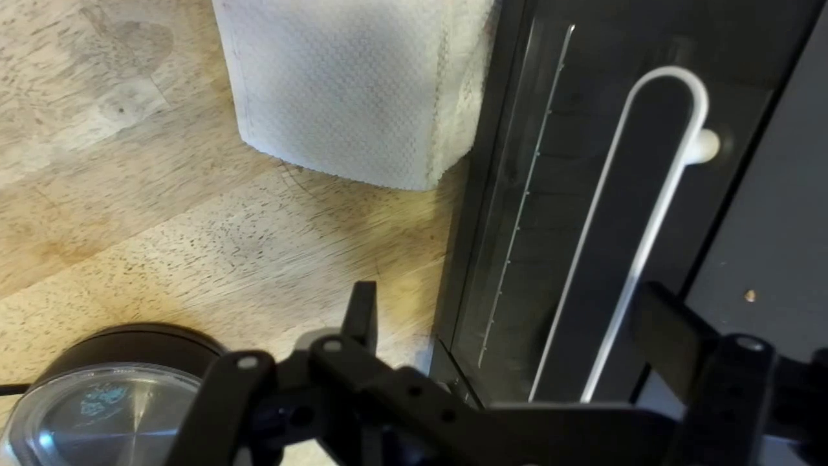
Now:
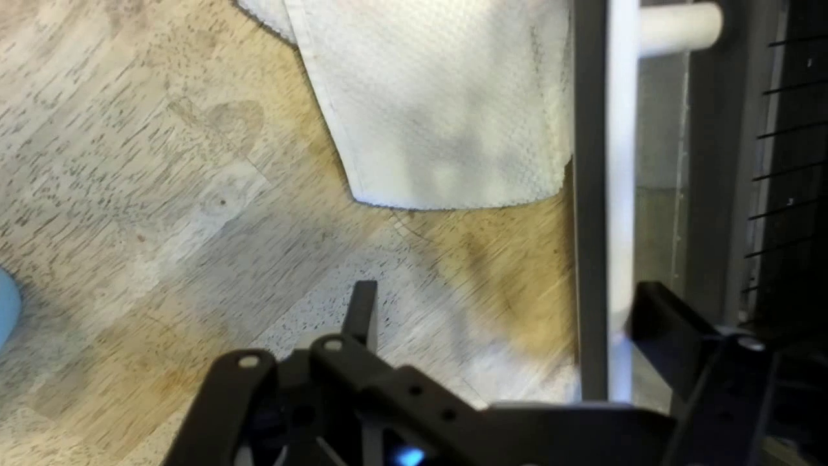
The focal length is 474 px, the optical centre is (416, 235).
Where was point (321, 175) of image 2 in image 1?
[220, 111]
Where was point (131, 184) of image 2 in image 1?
[36, 71]
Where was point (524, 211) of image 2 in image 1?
[410, 195]
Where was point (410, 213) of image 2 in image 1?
[298, 168]
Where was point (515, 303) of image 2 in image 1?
[384, 271]
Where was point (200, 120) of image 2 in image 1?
[109, 31]
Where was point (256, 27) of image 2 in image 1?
out of view
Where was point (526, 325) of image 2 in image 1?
[390, 293]
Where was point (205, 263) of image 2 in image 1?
[96, 159]
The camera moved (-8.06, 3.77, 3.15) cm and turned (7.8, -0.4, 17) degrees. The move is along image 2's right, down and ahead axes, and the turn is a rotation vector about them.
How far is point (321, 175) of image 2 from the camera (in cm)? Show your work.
Same point in image 1: (220, 111)
Lens distortion: small
Corrected for the turn = (220, 111) rotated by (-7.8, 0.4, -17) degrees = (209, 238)
Parallax in x = 209 − 321 = -112 px
Pixels from centre = 209 − 416 = -207 px
Depth = (focal length × move right − pixels from centre × move ahead) / parallax = (474 × (-8.06) − (-207) × 3.15) / (-112) = (-3820.44 − (-652.05)) / (-112) = -3168.39 / (-112) = 28.3 cm
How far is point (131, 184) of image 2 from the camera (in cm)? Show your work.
Same point in image 1: (36, 71)
Lens distortion: small
Corrected for the turn = (36, 71) rotated by (-7.8, 0.4, -17) degrees = (28, 253)
Parallax in x = 28 − 131 = -103 px
Pixels from centre = 28 − 416 = -388 px
Depth = (focal length × move right − pixels from centre × move ahead) / parallax = (474 × (-8.06) − (-388) × 3.15) / (-103) = (-3820.44 − (-1222.2)) / (-103) = -2598.24 / (-103) = 25.2 cm
